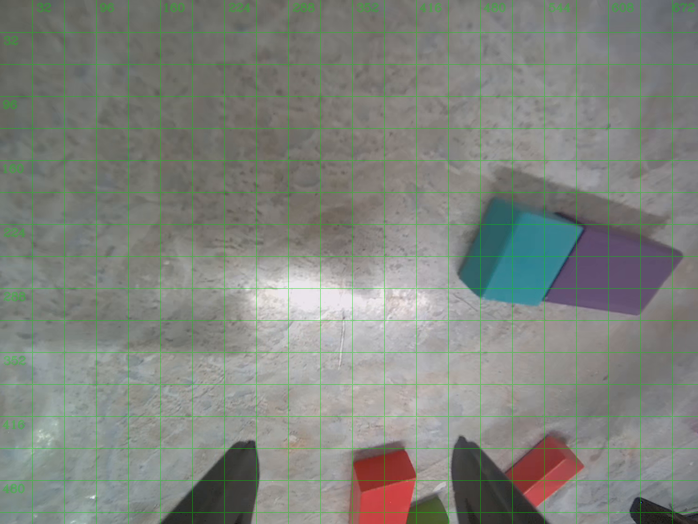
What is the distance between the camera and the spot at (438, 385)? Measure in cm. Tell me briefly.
Approximately 14.4 cm.
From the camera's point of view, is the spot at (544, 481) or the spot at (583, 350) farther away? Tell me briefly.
Farther: the spot at (544, 481)
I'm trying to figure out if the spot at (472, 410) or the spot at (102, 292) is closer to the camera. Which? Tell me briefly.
Looks like the spot at (102, 292).
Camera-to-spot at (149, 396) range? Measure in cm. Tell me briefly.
Roughly 10.9 cm.
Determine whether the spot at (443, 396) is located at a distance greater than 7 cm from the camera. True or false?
True.
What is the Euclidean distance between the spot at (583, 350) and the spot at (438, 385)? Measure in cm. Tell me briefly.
About 8.4 cm.
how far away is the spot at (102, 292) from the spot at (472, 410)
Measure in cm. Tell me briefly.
Around 16.4 cm.
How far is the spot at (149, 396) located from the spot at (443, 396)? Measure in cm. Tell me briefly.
The distance is about 12.2 cm.
